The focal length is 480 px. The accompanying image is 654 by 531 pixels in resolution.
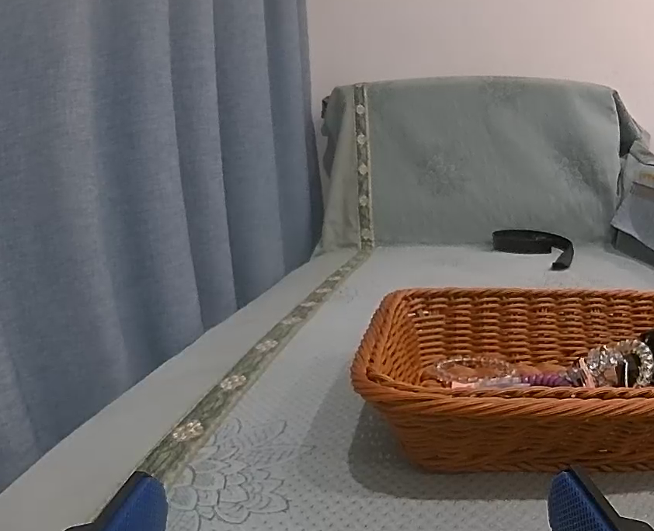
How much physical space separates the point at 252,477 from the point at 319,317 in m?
0.320

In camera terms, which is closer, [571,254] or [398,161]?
[571,254]

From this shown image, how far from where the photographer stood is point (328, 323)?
1.809ft

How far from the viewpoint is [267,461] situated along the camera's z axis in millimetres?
278

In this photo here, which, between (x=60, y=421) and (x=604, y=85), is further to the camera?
(x=604, y=85)

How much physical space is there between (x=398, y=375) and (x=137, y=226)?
46.7cm

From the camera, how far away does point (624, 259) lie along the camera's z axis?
857mm

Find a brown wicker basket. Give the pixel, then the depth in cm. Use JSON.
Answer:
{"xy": [584, 426], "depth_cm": 19.8}

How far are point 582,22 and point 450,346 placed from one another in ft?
4.280

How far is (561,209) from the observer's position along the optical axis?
3.532 ft

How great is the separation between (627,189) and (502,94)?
0.401 m

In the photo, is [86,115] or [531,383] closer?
[531,383]

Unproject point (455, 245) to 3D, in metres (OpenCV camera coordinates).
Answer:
(0.305, -0.052, 1.114)

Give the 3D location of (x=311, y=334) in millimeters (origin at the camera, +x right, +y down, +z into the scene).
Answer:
(-17, 75, 512)

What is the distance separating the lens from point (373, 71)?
133.5cm

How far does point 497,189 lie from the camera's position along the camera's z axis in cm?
112.4

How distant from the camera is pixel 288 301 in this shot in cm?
70.7

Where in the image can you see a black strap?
[533,244]

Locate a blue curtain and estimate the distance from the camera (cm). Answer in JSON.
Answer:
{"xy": [8, 139], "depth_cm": 40.7}

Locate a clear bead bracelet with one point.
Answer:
(615,364)

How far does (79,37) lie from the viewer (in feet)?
1.465
